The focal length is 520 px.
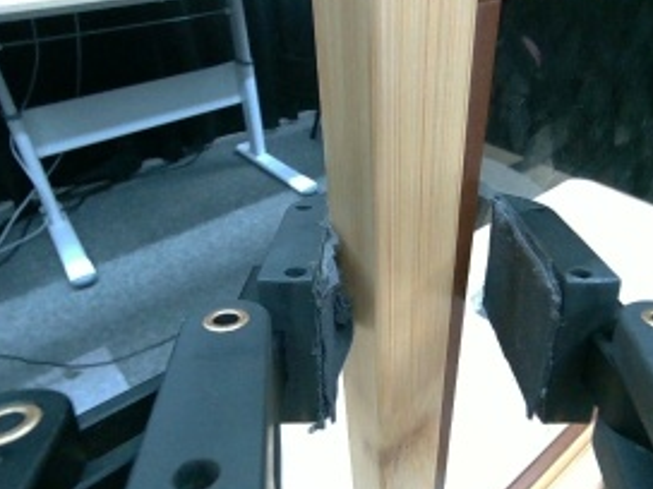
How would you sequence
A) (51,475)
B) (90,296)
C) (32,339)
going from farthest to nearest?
1. (90,296)
2. (32,339)
3. (51,475)

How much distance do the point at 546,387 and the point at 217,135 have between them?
2306mm

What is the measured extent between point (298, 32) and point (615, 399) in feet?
7.613

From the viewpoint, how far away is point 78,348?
133.8cm

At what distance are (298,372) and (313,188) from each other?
5.864 ft

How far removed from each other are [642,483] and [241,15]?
193.3cm

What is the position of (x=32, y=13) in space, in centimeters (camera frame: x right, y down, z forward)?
(-61.4, -48.8, 116.2)

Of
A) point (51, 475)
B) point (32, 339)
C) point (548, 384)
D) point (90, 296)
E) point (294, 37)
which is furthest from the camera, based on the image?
point (294, 37)

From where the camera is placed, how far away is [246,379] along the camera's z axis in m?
0.063

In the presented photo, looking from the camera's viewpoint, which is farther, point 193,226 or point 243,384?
point 193,226

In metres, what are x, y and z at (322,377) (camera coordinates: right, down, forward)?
(0.000, 0.022, 0.084)

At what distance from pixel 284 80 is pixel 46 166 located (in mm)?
975

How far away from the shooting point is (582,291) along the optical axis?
0.239ft

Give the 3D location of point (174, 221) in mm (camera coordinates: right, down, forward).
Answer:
(-500, -76, 1789)

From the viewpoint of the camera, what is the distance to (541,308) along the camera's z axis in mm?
80

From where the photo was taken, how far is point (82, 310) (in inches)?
57.26

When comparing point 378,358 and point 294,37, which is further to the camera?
point 294,37

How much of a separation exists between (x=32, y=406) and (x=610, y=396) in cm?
7.6

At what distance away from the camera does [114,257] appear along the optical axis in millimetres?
1646

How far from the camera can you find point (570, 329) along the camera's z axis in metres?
0.075

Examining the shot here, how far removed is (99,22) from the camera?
1722 mm

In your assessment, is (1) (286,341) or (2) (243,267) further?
(2) (243,267)

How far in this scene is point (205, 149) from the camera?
223.9 cm
